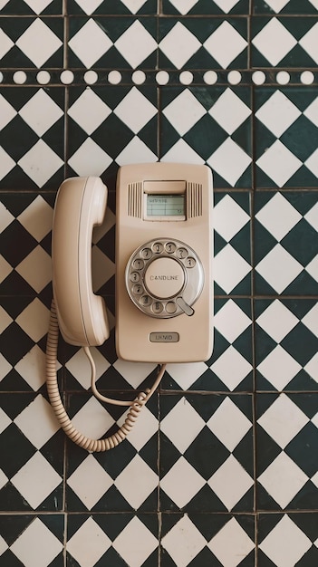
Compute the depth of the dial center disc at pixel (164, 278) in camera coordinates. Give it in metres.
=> approximately 1.083 metres
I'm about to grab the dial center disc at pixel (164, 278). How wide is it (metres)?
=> approximately 0.051 metres
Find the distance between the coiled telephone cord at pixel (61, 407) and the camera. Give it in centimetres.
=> approximately 115.2 centimetres
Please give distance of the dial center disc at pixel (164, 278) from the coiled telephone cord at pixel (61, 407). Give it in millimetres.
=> approximately 226 millimetres
